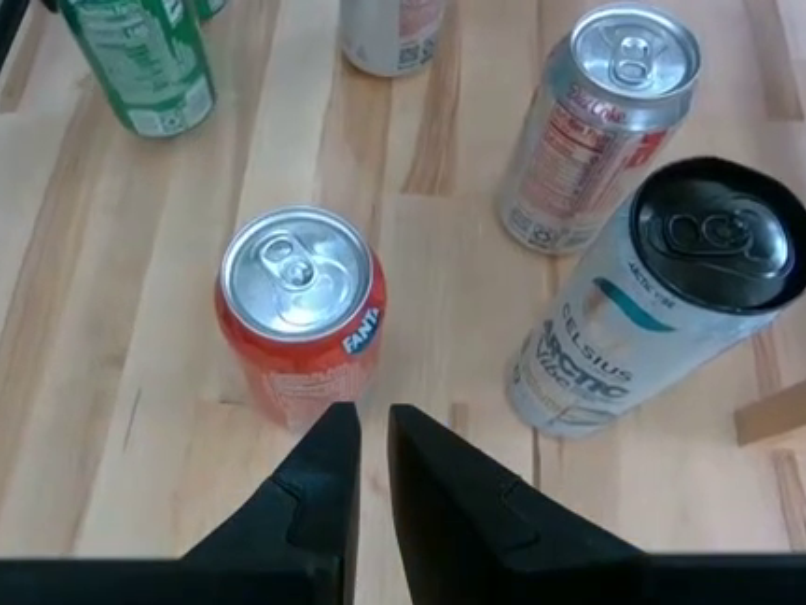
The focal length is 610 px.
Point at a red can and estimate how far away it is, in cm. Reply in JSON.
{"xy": [301, 282], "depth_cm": 21.5}
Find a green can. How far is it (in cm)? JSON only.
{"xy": [138, 38], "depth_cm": 29.3}
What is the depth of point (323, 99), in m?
0.400
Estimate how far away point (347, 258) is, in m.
0.219
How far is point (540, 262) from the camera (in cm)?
34.9
